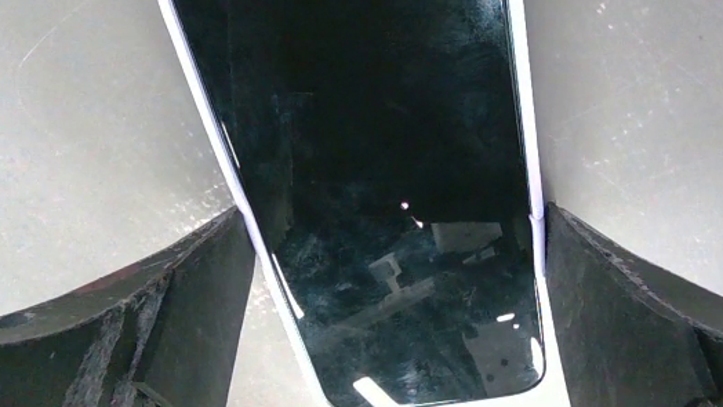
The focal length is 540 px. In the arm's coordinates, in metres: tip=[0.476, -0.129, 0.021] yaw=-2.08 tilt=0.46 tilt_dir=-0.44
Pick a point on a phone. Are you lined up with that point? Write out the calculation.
Phone: pixel (347, 21)
Going straight down, the gripper lands at: (401, 217)
Error right in the picture ≈ -0.011 m
Error up in the picture ≈ 0.055 m
Picture right, in the arm's axes = (cos(yaw), sin(yaw)) = (cos(-2.08), sin(-2.08)) = (-0.487, -0.873)
Picture up, in the arm's axes = (-sin(yaw), cos(yaw)) = (0.873, -0.487)
Move = error right · picture right + error up · picture up = -0.011 · (-0.487, -0.873) + 0.055 · (0.873, -0.487) = (0.053, -0.017) m
Target = tip + move = (0.476, -0.129) + (0.053, -0.017) = (0.529, -0.146) m
Length of the move = √(0.053² + (-0.017)²) = 0.056 m
Lined up (within 0.02 m)? 0.056 ≥ 0.02, so no
